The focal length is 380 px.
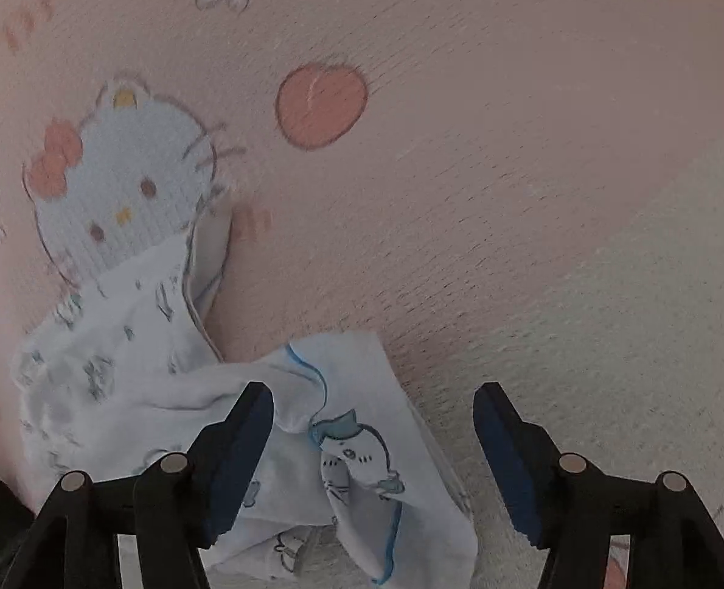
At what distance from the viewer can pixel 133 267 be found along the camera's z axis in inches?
9.74

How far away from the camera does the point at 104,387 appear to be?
23.6 centimetres

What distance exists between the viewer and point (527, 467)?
2.92 inches

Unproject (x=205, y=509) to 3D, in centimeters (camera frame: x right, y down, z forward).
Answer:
(-3.5, 4.7, 6.7)

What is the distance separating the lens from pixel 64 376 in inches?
9.52

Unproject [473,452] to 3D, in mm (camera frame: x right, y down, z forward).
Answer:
(63, 91, 195)

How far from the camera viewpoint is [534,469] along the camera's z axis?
2.89 inches

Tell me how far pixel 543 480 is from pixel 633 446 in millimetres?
146

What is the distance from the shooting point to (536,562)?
6.09 inches

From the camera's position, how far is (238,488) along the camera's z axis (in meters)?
0.086

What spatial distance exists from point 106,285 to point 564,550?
0.318m

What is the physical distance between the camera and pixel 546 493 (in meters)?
0.067

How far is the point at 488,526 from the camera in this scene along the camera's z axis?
0.175m

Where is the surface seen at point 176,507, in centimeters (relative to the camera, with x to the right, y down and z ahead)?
(-3.9, 4.5, 6.3)
